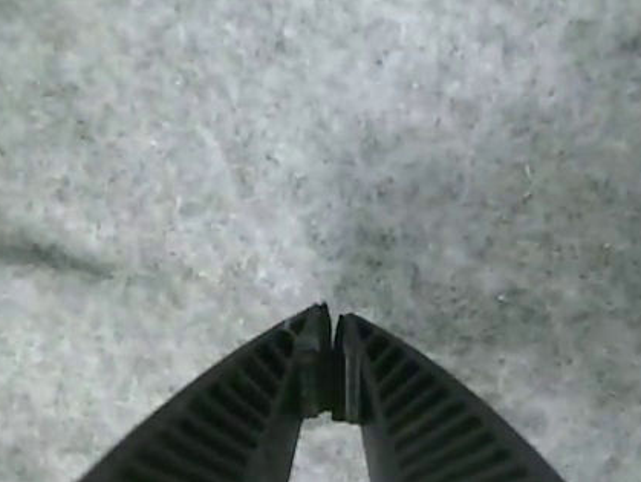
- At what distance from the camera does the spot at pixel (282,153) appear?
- 12.6 cm
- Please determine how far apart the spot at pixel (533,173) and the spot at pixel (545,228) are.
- 1.0 cm
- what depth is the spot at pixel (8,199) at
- 13.2 cm
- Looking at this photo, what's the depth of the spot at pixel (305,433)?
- 13.3 cm
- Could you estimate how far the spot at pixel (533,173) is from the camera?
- 12.1 cm
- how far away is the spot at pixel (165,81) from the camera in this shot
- 12.6 cm
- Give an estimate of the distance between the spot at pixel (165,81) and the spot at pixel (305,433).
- 7.0 cm
